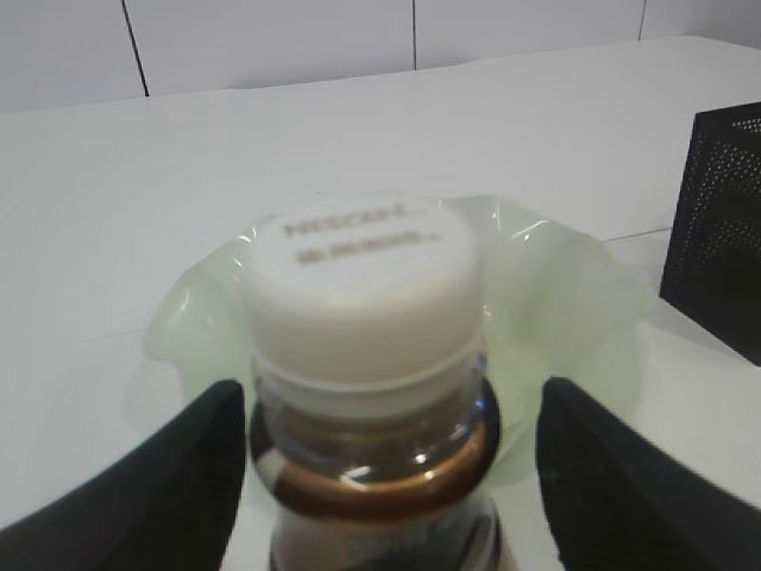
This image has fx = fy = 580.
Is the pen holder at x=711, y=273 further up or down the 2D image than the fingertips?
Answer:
up
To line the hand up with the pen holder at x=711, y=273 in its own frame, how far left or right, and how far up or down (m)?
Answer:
right: 0.167 m, down: 0.040 m
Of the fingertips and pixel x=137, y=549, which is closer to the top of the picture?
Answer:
the fingertips
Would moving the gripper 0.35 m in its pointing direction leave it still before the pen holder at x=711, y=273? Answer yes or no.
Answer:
no
